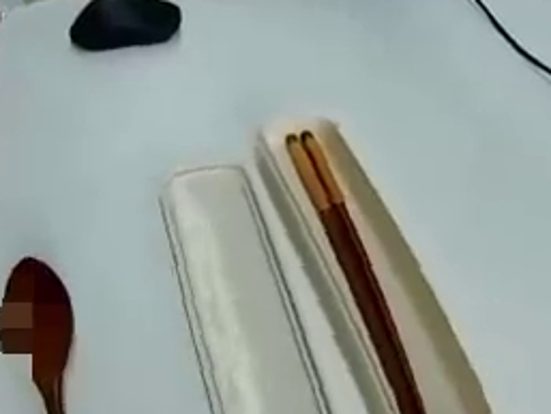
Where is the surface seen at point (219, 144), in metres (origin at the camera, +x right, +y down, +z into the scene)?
(-0.037, -0.043, 0.307)

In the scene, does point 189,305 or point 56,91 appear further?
point 56,91

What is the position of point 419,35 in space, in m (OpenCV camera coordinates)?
(0.154, -0.187, 0.445)

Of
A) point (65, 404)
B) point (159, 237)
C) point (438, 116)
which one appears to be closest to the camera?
point (65, 404)

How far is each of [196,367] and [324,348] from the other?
0.221 feet

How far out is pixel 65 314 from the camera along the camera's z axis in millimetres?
212

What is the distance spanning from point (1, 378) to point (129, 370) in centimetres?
7.2

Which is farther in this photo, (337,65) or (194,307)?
(337,65)

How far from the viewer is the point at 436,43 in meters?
0.44

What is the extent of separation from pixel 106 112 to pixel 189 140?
2.83 inches

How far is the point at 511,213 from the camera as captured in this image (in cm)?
30.7

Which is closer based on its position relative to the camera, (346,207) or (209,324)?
(209,324)

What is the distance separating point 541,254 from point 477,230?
5.7 cm

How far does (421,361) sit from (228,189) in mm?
153

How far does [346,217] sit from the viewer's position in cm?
27.0

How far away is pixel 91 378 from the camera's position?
0.20m

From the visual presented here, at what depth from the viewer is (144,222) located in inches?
10.33

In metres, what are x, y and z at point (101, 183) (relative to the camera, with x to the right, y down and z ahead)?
(-0.110, -0.018, 0.277)

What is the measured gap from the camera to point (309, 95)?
351 mm

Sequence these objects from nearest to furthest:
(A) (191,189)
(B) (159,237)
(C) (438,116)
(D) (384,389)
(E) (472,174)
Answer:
(D) (384,389) → (B) (159,237) → (A) (191,189) → (E) (472,174) → (C) (438,116)

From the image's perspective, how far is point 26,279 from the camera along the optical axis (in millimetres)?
213

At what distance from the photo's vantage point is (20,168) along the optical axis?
0.28m

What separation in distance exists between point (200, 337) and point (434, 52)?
366 mm
